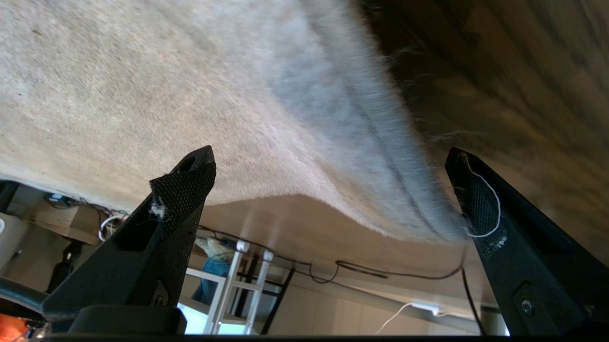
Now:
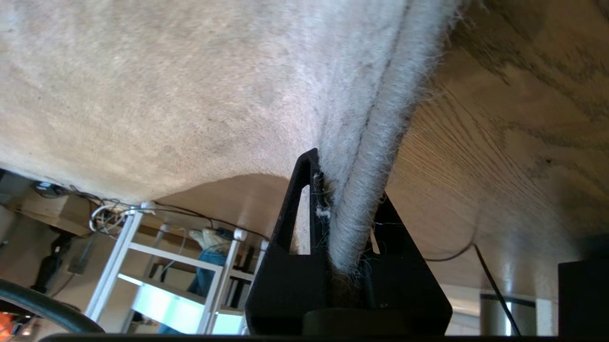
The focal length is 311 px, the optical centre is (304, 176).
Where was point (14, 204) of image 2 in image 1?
[28, 214]
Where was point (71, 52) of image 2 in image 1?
[73, 111]
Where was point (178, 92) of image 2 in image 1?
[171, 144]
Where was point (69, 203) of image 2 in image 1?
[79, 214]
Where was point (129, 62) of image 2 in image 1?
[125, 121]
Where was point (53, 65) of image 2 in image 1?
[58, 118]
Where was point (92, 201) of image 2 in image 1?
[101, 211]
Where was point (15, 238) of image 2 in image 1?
[29, 246]
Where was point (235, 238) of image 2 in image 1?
[238, 250]
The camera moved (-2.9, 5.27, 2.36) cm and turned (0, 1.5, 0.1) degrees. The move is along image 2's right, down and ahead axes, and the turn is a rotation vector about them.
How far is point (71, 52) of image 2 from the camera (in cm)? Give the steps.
In image 1: (73, 111)
Lens distortion: small
With the camera's turn undone = (73, 111) rotated by (0, -1.5, -0.1) degrees = (60, 110)
Shift in y = 110 − 52 = 58 px
Pixels from centre = 110 − 176 = -66 px
Depth = (focal length × move down − pixels from centre × move ahead) ÷ shift = (311 × 5.27 − (-66) × 2.36) ÷ 58 = (1638.97 − (-155.76)) ÷ 58 = 1794.73 ÷ 58 = 30.9 cm
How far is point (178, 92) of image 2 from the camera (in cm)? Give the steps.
In image 1: (171, 144)
Lens distortion: small
With the camera's turn undone = (171, 144) rotated by (0, -1.5, -0.1) degrees = (161, 144)
Shift in y = 144 − 92 = 52 px
Pixels from centre = 144 − 176 = -32 px
Depth = (focal length × move down − pixels from centre × move ahead) ÷ shift = (311 × 5.27 − (-32) × 2.36) ÷ 52 = (1638.97 − (-75.52)) ÷ 52 = 1714.49 ÷ 52 = 33.0 cm
